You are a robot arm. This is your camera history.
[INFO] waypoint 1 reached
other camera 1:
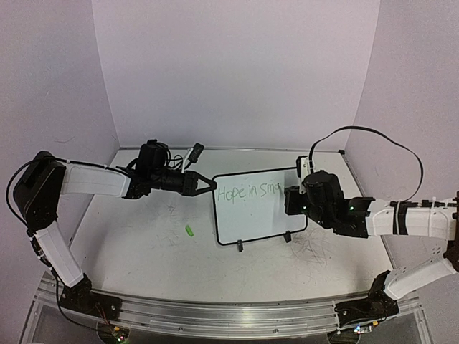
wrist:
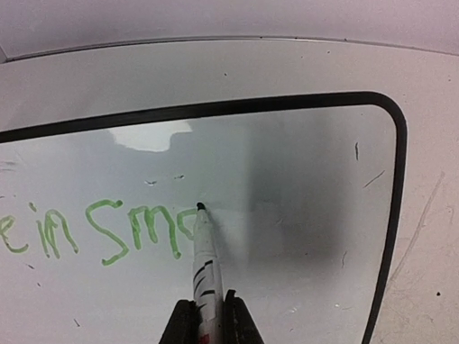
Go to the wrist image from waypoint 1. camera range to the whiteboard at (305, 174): 135 millimetres.
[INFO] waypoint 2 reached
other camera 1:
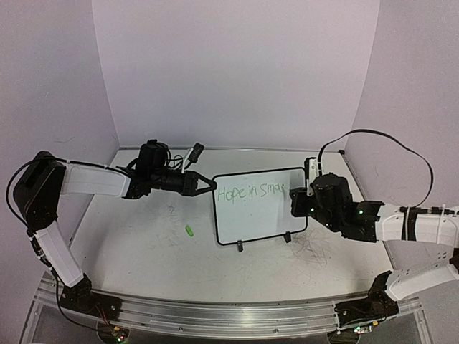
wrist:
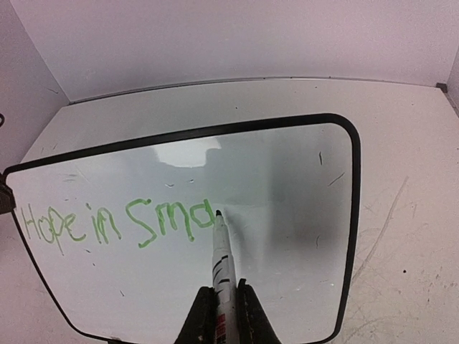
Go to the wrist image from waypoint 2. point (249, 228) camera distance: 157 millimetres.
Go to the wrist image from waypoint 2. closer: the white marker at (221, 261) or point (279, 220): The white marker at (221, 261).
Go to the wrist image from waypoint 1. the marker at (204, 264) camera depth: 108 millimetres.
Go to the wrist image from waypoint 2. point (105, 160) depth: 153 millimetres.
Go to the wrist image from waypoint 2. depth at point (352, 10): 365 millimetres.
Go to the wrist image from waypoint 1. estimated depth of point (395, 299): 242 millimetres.
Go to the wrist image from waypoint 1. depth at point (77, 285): 158 millimetres.
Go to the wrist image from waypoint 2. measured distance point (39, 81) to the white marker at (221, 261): 882 millimetres.
